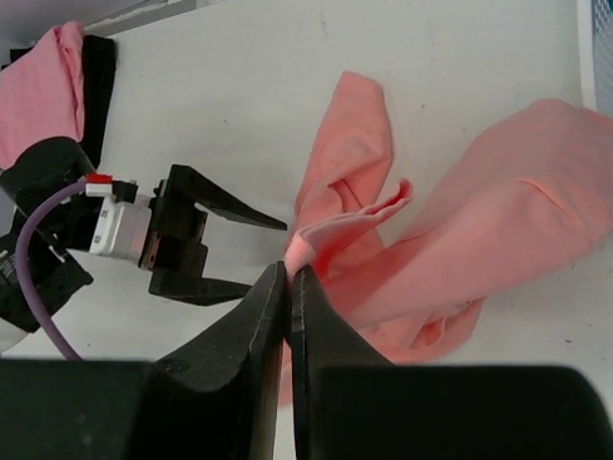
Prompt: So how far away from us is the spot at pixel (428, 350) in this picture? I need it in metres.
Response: 0.461m

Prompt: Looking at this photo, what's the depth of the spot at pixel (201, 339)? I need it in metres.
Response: 0.088m

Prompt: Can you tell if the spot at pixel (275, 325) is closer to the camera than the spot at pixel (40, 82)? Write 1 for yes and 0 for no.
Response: 1

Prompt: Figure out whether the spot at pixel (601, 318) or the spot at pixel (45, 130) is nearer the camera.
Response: the spot at pixel (601, 318)

